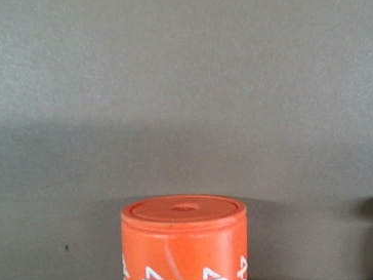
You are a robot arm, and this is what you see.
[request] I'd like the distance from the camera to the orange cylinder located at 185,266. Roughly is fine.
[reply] 13 cm
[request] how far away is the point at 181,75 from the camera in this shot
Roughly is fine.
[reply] 16 cm
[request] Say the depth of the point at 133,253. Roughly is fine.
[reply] 13 cm
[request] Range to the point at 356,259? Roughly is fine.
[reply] 16 cm
